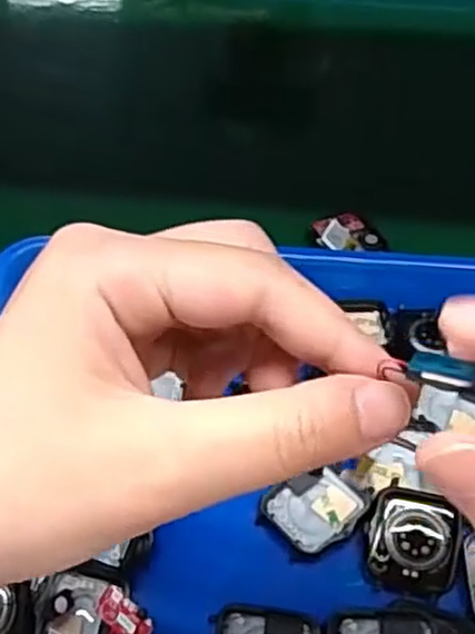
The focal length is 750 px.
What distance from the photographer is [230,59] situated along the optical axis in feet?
3.375

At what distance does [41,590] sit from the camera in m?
0.301

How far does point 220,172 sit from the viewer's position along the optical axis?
1.099m

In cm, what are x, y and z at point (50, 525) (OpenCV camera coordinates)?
(-3.7, 4.1, 14.1)

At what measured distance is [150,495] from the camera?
0.143 metres

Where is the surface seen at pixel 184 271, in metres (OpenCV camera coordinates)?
(-0.012, -0.009, 0.159)

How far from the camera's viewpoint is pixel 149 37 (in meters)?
0.933

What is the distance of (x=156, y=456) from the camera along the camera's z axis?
141 millimetres

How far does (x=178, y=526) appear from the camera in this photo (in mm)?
336

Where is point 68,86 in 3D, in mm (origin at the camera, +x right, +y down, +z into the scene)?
(-207, -273, 893)

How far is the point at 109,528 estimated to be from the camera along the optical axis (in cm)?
14.8

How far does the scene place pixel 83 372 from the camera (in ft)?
0.483
